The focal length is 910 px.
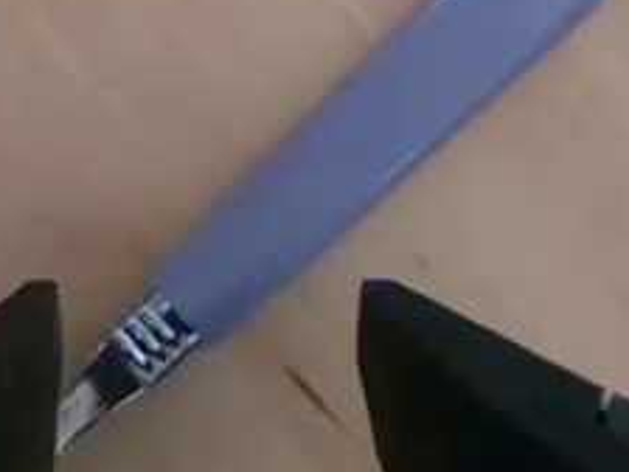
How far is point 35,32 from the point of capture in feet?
0.41

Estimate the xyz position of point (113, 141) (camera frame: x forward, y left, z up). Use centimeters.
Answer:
(12.6, 2.8, 1.3)

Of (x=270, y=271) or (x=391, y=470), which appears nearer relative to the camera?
(x=391, y=470)

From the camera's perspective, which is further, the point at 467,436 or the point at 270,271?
the point at 270,271

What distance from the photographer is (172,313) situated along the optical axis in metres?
0.12

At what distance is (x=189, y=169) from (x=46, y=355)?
48mm

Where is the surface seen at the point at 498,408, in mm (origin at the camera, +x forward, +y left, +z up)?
(80, -14, -14)

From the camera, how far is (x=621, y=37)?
0.489 feet

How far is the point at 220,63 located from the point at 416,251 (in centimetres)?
3.9

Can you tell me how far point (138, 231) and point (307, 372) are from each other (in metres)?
0.03

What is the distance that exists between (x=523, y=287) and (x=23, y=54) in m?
0.08

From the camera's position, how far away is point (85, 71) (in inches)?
4.93

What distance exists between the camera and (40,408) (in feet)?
0.28

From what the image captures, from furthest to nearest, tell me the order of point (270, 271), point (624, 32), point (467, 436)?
1. point (624, 32)
2. point (270, 271)
3. point (467, 436)

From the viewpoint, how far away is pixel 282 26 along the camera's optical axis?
134 mm

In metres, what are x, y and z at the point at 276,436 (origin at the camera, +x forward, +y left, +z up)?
(0.129, 0.006, -0.027)

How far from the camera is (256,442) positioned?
0.421ft

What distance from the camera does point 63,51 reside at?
124 mm

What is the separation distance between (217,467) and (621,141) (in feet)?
0.25

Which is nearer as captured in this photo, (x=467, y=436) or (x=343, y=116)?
(x=467, y=436)

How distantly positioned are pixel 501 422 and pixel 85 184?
2.68 inches

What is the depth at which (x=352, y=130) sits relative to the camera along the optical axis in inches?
5.13

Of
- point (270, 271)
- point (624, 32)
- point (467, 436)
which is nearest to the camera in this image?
point (467, 436)
